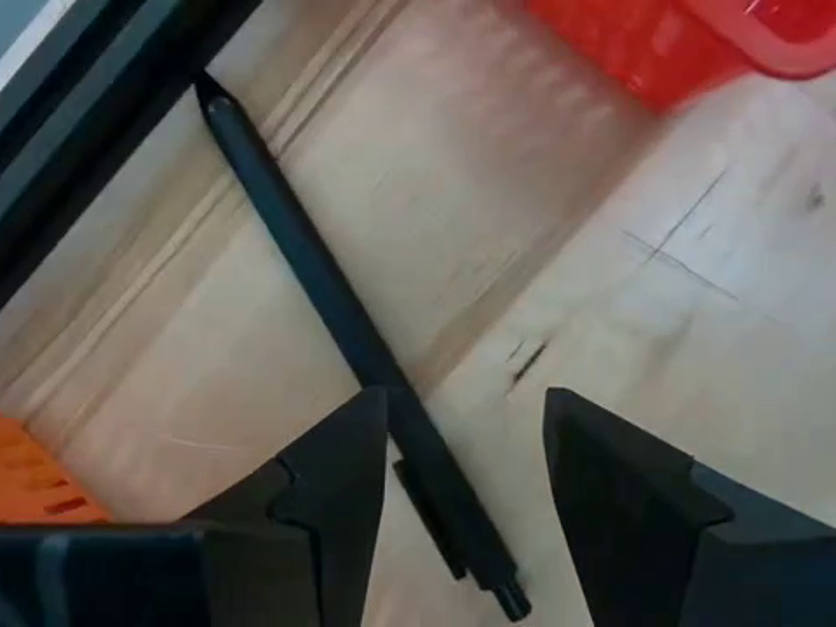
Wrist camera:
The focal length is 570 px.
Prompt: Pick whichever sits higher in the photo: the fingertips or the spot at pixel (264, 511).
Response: In the photo, the fingertips appear higher than the spot at pixel (264, 511).

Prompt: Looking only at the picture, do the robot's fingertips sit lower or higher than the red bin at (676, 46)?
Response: In the picture, the robot's fingertips appear lower than the red bin at (676, 46).

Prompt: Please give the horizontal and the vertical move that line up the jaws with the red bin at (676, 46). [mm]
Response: Just 33 millimetres right and 66 millimetres up.

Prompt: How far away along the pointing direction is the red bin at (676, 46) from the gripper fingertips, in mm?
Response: Something like 8 millimetres.

